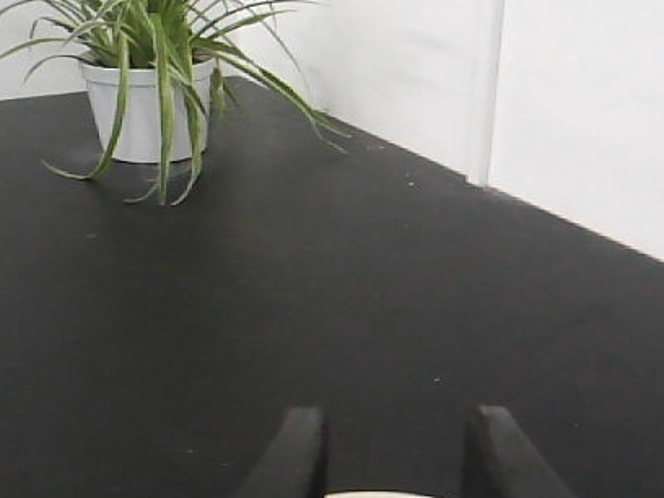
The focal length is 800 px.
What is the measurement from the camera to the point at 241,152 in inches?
46.02

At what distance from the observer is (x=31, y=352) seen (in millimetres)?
688

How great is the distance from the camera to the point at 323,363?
66.2 centimetres

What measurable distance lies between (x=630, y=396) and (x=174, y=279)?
44.2 centimetres

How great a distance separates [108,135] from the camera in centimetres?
113.5

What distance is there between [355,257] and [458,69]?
1.182 feet

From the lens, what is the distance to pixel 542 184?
3.196ft

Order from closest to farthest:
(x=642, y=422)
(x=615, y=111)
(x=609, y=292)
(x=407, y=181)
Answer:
(x=642, y=422) → (x=609, y=292) → (x=615, y=111) → (x=407, y=181)

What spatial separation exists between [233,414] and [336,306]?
0.18 metres

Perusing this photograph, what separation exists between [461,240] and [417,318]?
0.622 feet

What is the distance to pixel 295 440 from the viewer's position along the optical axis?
10.8 centimetres

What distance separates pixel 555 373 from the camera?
2.109 ft

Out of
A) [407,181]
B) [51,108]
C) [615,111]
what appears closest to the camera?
[615,111]

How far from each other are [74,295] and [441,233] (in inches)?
15.52

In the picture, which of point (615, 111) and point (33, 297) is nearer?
point (33, 297)

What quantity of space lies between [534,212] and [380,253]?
0.23 metres

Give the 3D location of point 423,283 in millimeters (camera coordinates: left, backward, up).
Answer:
(-93, -793, -35)

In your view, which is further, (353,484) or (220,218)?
(220,218)

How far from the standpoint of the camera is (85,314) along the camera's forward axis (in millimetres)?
743

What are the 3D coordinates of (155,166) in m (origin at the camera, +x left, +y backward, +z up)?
(0.237, -1.109, 0.111)

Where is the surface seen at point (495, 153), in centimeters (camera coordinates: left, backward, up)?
(-21.5, -103.7, 12.5)

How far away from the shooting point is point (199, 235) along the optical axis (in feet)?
2.97

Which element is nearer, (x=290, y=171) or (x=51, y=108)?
(x=290, y=171)
